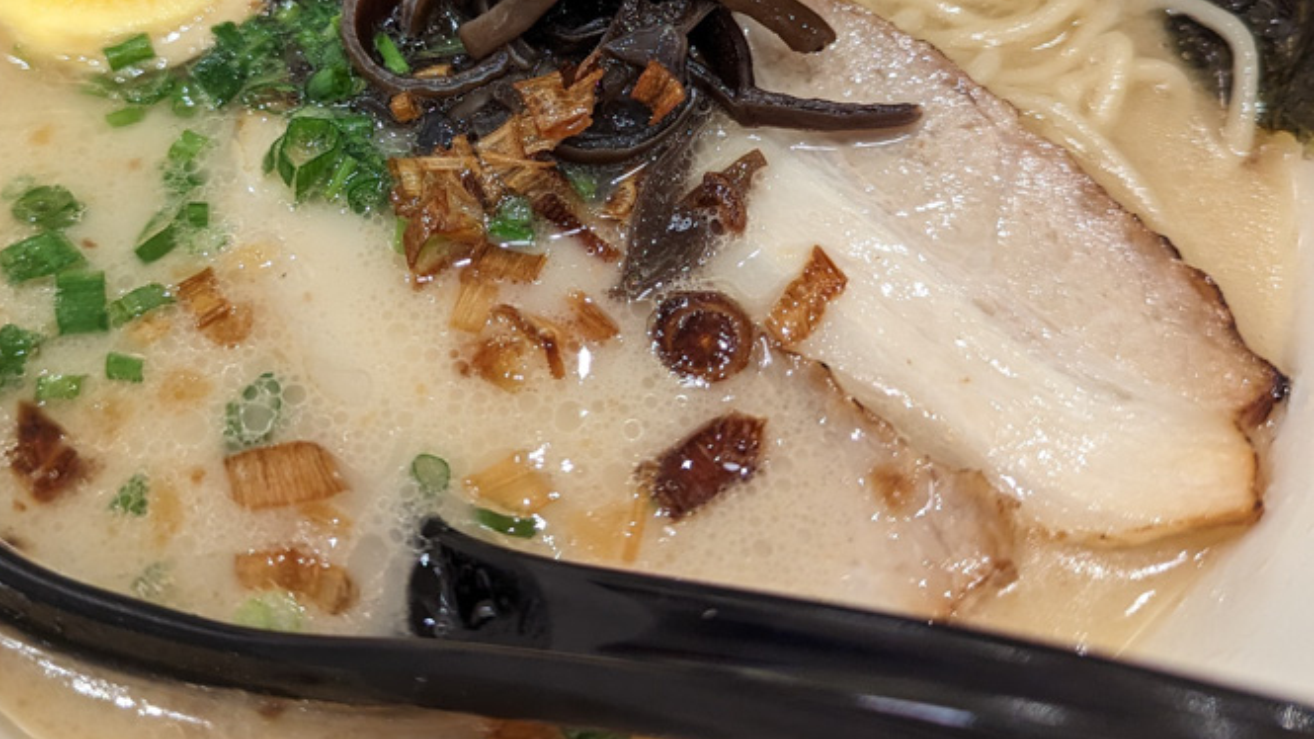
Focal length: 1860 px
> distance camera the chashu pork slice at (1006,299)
20 centimetres
